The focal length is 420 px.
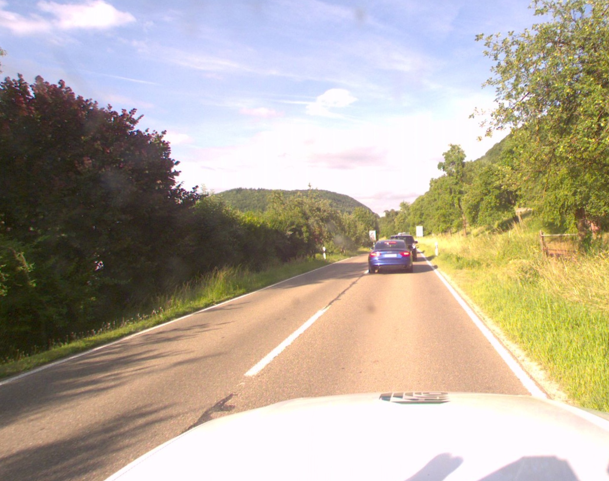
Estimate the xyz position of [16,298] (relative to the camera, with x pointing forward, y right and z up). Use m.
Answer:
(11.82, -6.42, -1.32)

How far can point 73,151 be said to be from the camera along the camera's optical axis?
1385 cm

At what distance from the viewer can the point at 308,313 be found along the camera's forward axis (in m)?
8.67

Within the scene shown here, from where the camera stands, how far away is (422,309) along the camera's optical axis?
8359 millimetres

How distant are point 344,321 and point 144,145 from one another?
1055 cm

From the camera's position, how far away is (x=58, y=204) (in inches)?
508

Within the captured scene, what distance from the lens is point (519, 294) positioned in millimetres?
7963

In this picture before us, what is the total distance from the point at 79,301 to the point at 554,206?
19326 millimetres

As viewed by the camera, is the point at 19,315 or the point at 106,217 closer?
the point at 19,315

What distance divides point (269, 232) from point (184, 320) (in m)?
20.4

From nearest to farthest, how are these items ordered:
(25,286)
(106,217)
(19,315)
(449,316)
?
1. (449,316)
2. (25,286)
3. (19,315)
4. (106,217)

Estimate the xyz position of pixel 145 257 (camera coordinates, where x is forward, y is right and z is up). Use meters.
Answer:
(15.44, -4.88, -0.53)

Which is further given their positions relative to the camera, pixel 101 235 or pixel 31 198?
pixel 101 235

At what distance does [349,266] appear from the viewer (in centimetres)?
2238

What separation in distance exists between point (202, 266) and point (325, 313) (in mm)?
14174

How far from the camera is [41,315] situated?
13545mm

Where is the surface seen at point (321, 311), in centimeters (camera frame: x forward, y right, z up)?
(919, 45, -149)

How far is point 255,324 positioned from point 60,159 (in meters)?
8.67

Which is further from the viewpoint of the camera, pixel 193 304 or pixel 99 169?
pixel 99 169

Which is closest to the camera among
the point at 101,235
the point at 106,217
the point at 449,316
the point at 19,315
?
the point at 449,316

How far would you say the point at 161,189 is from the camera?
16126 mm

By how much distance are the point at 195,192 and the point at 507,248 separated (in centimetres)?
1288

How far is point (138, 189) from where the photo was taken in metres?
14.1
